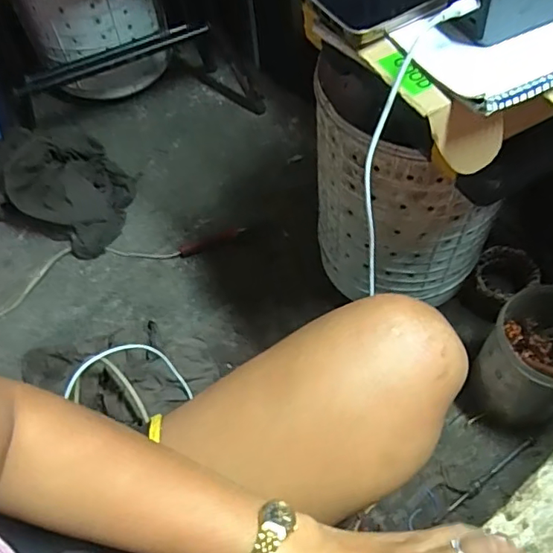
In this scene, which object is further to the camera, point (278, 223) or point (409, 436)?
point (278, 223)

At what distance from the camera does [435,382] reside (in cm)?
37.6

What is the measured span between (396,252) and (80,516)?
48.1 cm

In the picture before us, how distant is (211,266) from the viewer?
3.031ft

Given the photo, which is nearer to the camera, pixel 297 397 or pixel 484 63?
pixel 297 397

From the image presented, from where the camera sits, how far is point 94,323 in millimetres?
876

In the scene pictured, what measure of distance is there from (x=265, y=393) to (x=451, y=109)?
0.809 feet

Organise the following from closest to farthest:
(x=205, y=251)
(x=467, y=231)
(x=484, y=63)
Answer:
(x=484, y=63)
(x=467, y=231)
(x=205, y=251)

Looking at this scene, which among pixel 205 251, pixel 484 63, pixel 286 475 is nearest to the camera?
pixel 286 475

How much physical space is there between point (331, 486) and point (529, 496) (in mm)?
161

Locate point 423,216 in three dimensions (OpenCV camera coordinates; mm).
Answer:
(169, -67, 612)

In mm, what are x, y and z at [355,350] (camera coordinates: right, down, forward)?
(57, 54, 382)

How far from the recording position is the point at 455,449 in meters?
0.74

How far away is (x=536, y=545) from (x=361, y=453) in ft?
0.50

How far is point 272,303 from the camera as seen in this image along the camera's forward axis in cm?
86.5

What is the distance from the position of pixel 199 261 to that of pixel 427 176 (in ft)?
1.58

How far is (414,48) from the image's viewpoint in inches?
15.65

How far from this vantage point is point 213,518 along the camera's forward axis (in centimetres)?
33.1

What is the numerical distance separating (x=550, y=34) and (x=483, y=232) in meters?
0.29

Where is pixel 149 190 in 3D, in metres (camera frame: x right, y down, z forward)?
(-0.241, -0.162, 1.030)

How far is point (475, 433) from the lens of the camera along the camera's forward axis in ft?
2.49

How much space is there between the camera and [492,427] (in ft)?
2.51

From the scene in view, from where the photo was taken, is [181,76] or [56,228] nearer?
[56,228]
